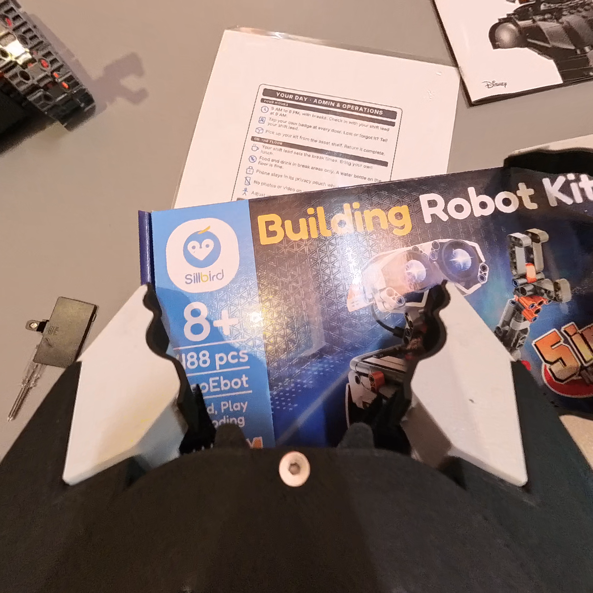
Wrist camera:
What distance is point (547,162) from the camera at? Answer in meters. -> 0.130 m.
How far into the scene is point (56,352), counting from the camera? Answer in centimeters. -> 18.9 cm.
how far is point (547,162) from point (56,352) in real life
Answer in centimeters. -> 33.8 cm.
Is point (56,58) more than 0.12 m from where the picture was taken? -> Yep.
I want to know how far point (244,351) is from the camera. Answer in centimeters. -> 13.5 cm.
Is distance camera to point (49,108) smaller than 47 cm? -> Yep.
